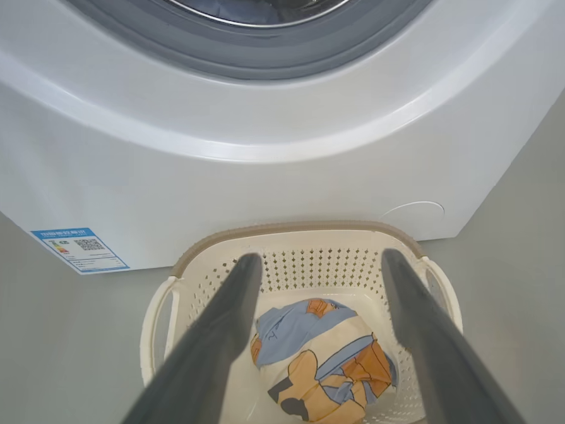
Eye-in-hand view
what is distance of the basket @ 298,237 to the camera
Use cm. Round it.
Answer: 40
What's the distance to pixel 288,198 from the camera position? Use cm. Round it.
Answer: 38
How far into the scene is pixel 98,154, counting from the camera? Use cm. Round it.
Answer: 31
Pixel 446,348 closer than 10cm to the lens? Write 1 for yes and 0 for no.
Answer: 1
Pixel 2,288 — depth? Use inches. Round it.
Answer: 20
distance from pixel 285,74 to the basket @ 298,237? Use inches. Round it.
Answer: 8
